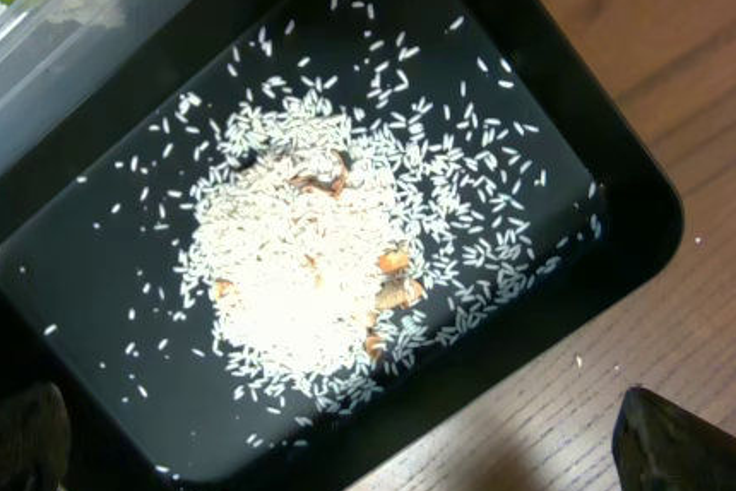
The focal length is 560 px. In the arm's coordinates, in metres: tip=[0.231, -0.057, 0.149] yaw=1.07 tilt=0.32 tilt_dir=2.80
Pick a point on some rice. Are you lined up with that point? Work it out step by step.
Rice: pixel (303, 252)
Spot straight below the gripper: (353, 270)
Error right in the image ≈ -0.021 m
Error up in the image ≈ 0.008 m
Image right, in the arm's axes = (cos(yaw), sin(yaw)) = (cos(1.07), sin(1.07)) = (0.480, 0.877)
Image up, in the arm's axes = (-sin(yaw), cos(yaw)) = (-0.877, 0.480)
Move = error right × image right + error up × image up = -0.021 × (0.480, 0.877) + 0.008 × (-0.877, 0.480) = (-0.017, -0.015) m
New position = tip + move = (0.231, -0.057) + (-0.017, -0.015) = (0.214, -0.072) m
Distance to move = √((-0.017)² + (-0.015)²) = 0.023 m
Lined up (within 0.02 m)? 0.023 ≥ 0.02, so no
